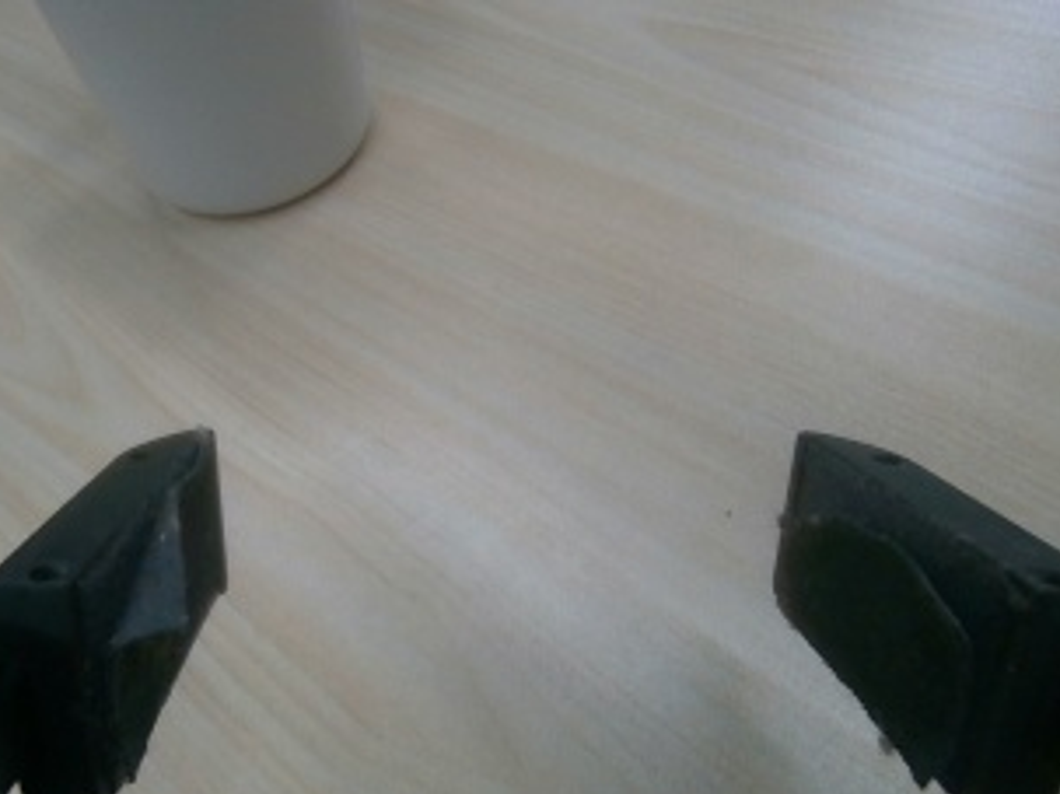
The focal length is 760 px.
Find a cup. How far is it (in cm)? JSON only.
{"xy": [225, 96], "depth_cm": 18.0}
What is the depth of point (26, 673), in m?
0.07
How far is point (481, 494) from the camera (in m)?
0.15
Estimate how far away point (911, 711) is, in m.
0.07
